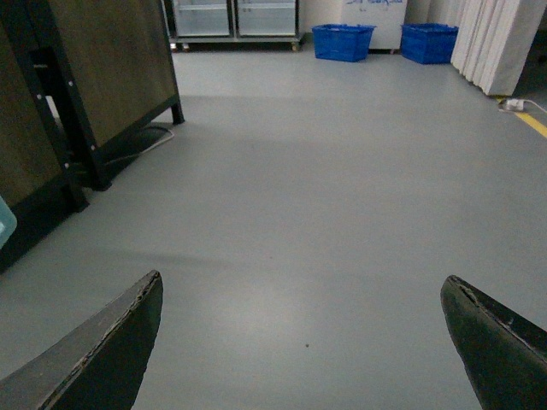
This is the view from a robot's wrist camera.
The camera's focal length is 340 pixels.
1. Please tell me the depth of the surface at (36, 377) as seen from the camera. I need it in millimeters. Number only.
61
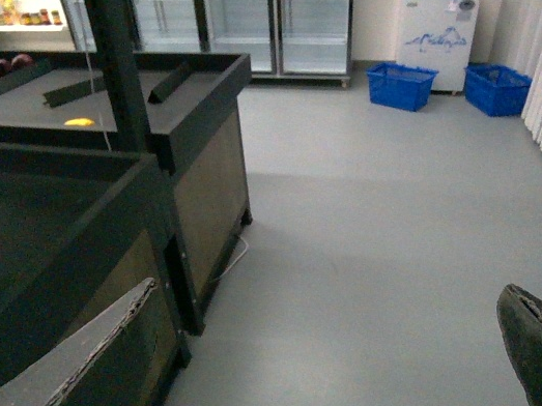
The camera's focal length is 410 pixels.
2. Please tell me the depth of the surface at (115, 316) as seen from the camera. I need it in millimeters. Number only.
85
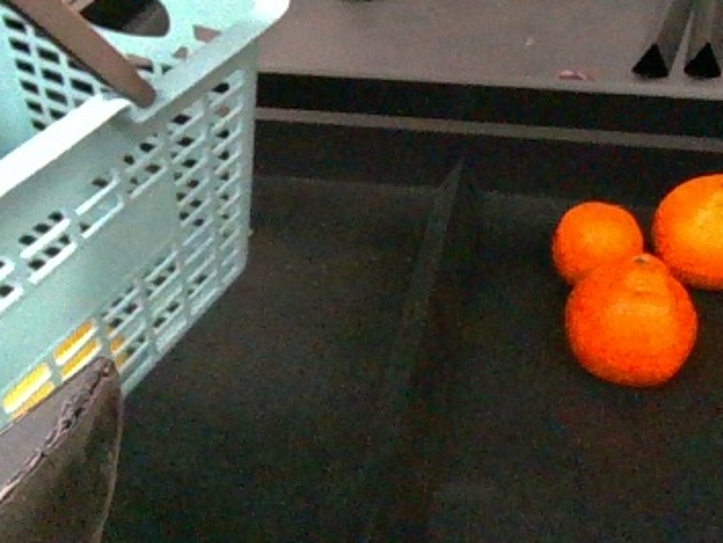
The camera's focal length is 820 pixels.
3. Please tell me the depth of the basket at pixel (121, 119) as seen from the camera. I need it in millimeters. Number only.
322
